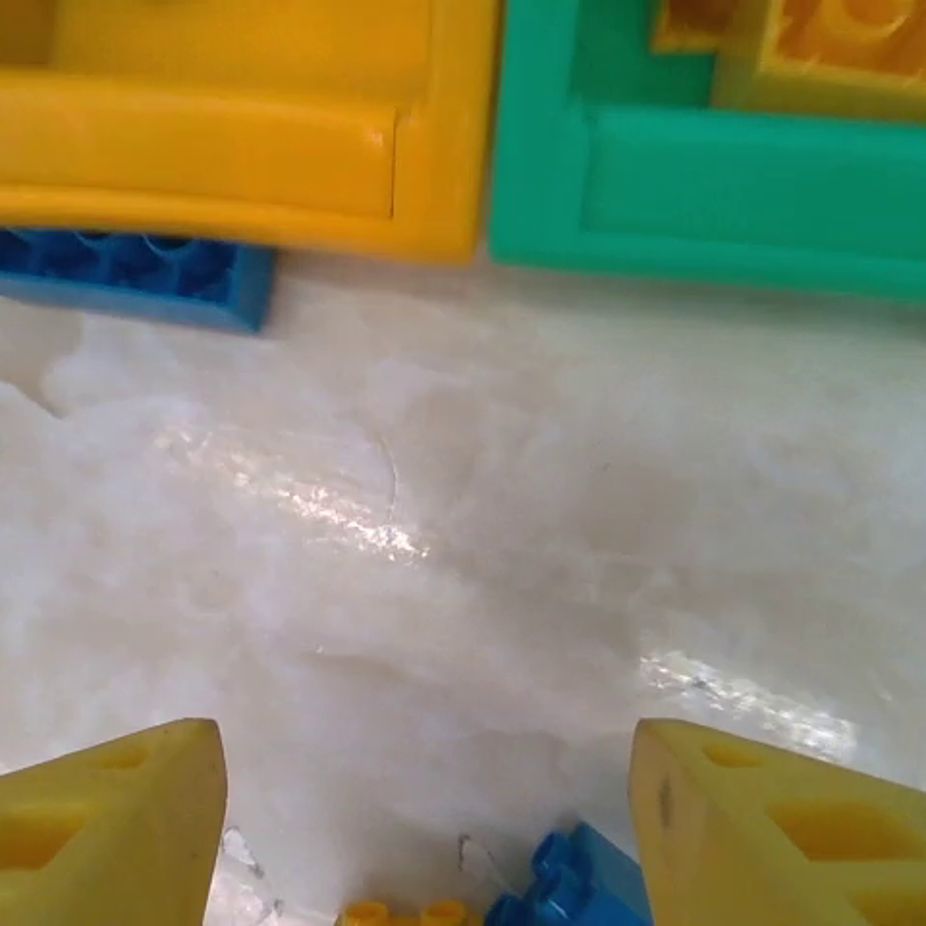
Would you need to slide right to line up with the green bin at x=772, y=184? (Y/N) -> Y
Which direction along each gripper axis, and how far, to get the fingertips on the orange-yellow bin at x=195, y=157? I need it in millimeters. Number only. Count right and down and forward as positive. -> -42, -64, +79
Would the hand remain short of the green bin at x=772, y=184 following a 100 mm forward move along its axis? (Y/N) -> N
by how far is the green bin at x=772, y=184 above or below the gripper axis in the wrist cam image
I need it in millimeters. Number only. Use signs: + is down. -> -61
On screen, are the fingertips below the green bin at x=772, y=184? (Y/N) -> Y
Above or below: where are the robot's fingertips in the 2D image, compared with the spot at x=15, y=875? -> above
